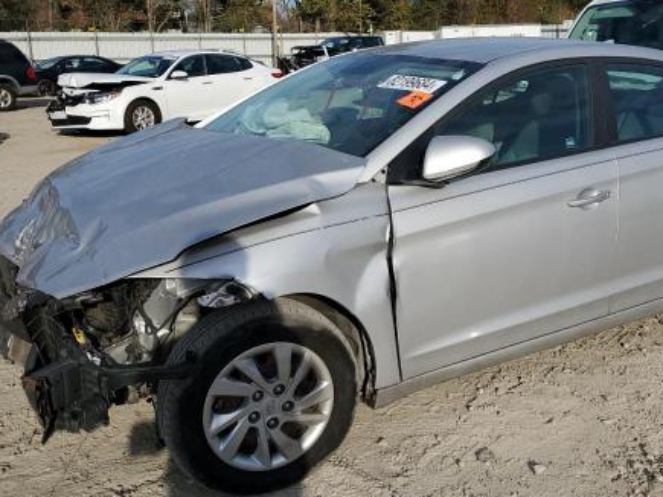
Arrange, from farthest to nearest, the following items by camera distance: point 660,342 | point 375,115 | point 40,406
point 660,342, point 375,115, point 40,406

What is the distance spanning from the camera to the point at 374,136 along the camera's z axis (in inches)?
133

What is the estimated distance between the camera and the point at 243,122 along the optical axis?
414 centimetres

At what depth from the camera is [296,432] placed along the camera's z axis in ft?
10.2

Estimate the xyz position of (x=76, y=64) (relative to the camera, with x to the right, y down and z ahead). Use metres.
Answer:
(-7.49, -5.43, 24.41)

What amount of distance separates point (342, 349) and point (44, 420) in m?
1.06

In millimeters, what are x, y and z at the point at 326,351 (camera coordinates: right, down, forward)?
(-16, 386, 3025)

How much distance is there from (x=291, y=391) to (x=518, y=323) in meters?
1.09

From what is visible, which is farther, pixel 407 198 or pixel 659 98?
pixel 659 98

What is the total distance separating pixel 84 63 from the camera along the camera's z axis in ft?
79.7

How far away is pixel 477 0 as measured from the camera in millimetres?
48422

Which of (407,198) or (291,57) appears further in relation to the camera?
(291,57)

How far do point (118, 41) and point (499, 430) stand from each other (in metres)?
32.3

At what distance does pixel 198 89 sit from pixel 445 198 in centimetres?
1255

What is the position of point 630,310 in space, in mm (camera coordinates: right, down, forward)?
(1477, 305, 3890)

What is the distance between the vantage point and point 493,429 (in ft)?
11.5

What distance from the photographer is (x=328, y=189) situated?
3064mm

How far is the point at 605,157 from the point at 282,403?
74.5 inches

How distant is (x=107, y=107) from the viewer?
45.9 ft

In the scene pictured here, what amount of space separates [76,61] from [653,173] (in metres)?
23.4

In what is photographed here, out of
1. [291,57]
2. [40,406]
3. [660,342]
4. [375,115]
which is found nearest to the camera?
[40,406]

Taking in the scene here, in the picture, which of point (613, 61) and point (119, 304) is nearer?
point (119, 304)

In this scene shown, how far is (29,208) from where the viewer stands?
3.68 meters
